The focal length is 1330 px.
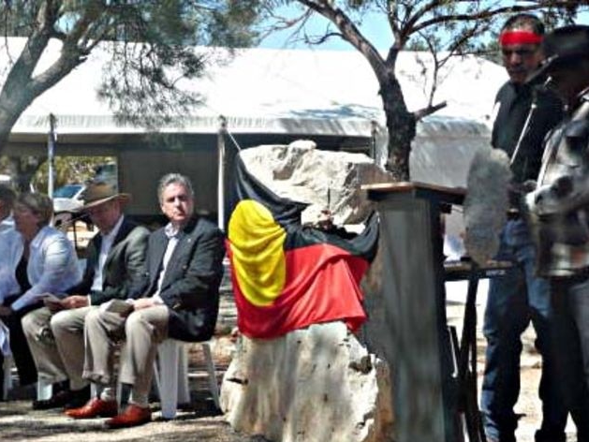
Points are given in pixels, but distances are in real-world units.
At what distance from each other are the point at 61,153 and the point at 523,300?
66.4 ft

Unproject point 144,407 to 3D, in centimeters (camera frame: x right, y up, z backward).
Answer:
(-80, -100, -706)

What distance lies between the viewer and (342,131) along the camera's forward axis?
2006 cm

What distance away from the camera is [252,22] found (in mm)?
14057

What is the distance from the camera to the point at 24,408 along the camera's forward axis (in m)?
7.78

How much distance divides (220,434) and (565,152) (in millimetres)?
2842

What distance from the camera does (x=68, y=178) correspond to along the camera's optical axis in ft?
190

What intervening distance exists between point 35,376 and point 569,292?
4.46 meters

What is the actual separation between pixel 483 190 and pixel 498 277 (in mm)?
826

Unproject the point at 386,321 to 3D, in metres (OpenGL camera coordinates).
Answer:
(0.35, -0.38, -5.00)

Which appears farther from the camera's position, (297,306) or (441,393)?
(297,306)

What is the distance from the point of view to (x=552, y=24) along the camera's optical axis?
1651 centimetres

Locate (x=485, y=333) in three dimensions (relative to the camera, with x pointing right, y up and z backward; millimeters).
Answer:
(807, -477, -5613)

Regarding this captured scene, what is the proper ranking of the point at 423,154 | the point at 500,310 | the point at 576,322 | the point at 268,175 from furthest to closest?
the point at 423,154 → the point at 268,175 → the point at 500,310 → the point at 576,322

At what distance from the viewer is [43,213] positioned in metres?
8.18

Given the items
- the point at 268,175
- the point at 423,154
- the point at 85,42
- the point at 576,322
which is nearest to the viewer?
the point at 576,322

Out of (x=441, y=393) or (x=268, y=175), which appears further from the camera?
(x=268, y=175)

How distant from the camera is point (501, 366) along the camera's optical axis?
18.3 ft

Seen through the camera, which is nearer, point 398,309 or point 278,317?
point 398,309

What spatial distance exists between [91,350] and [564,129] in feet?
11.5

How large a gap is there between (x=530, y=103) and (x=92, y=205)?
338 cm

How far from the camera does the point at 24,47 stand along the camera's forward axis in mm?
13499

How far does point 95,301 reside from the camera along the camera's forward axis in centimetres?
764
